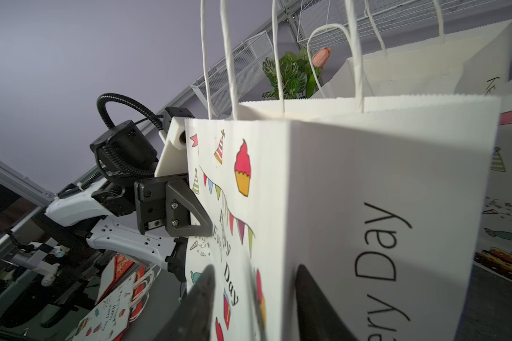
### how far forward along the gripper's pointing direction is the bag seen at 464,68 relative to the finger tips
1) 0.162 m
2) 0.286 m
1

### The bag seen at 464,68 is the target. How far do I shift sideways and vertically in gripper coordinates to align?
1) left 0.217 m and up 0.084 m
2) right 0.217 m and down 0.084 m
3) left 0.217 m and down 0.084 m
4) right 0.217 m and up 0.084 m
4

